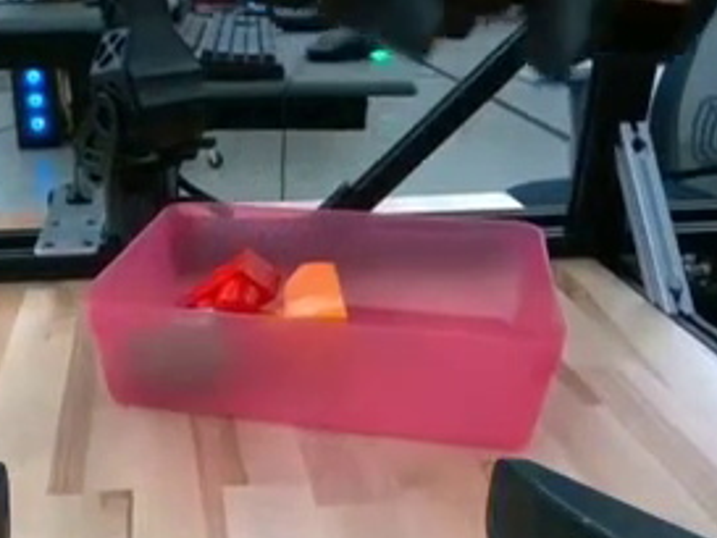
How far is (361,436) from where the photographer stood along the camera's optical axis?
0.462 m

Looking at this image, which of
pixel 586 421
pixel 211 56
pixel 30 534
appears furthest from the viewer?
pixel 211 56

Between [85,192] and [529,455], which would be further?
[85,192]

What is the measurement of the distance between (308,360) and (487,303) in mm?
197

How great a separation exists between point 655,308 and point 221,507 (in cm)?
37.7

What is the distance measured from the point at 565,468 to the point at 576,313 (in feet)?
0.660

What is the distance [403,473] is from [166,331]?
0.469 feet

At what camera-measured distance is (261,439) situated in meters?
0.450

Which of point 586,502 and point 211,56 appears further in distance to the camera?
point 211,56

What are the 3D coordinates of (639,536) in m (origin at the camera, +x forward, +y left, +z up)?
(0.087, -0.027, -0.026)

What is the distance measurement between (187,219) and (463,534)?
321mm

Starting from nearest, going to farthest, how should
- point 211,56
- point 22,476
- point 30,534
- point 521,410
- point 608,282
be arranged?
point 30,534 < point 22,476 < point 521,410 < point 608,282 < point 211,56

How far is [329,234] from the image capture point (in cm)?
61.5

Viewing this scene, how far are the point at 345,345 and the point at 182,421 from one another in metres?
0.102

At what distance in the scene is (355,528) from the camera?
1.273 feet

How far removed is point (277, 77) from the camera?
1.133 metres

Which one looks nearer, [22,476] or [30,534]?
[30,534]

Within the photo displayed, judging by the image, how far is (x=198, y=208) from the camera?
62.2 cm

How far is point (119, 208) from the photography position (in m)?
0.636

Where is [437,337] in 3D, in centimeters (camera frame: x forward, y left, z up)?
(43.4, -3.6, -3.4)

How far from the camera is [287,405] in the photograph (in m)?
0.460

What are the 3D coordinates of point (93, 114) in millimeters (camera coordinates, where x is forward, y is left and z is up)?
(606, 193, 114)

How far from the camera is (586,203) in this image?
719mm
